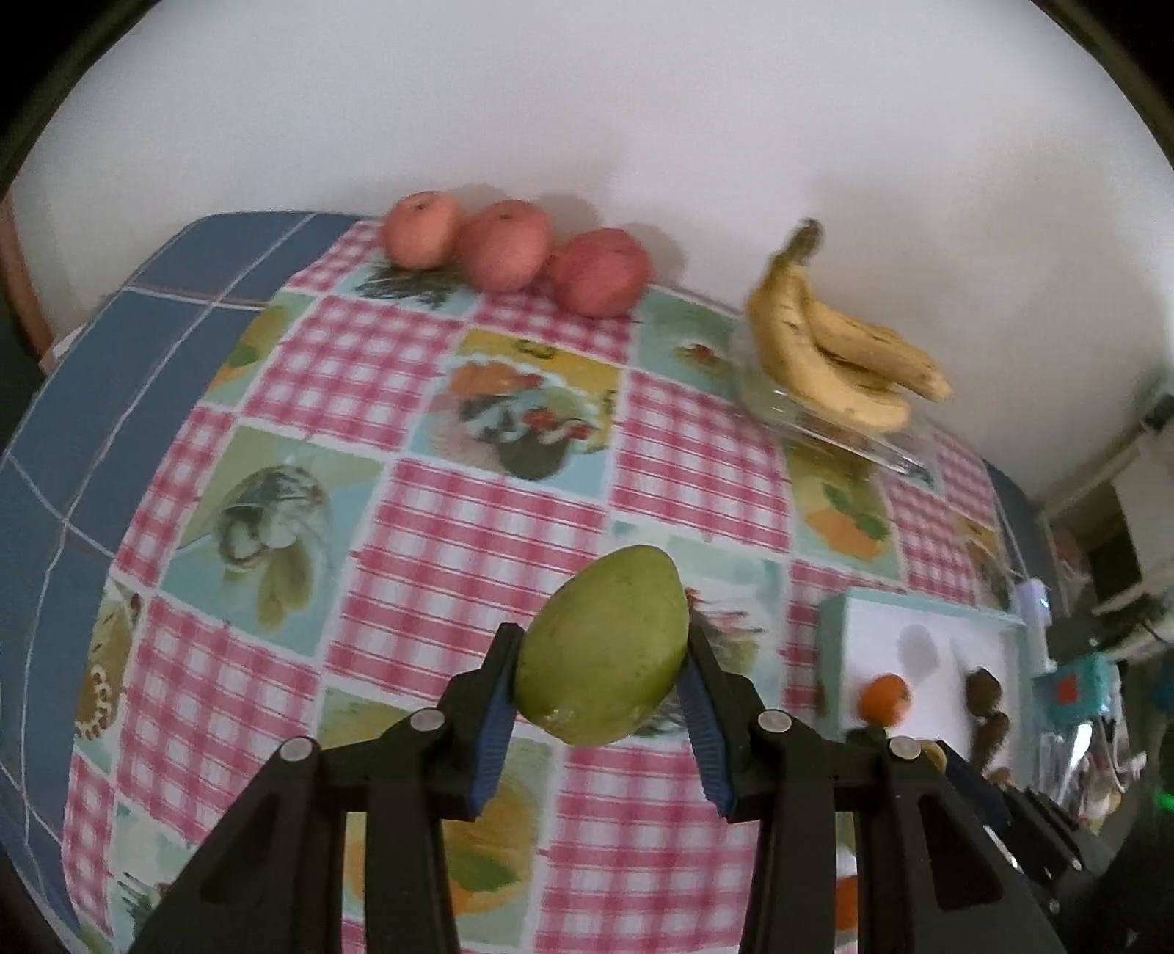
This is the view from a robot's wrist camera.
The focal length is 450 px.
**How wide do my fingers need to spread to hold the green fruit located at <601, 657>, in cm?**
About 3.5 cm, judging by the image.

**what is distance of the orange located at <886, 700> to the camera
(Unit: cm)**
I'd estimate 21.3 cm.

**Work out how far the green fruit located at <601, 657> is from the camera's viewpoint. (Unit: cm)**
I'd say 9.4 cm.

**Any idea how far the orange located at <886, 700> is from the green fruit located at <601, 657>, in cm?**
Somewhere around 22.6 cm.

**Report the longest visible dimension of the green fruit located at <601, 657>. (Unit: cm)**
My estimate is 5.1 cm.

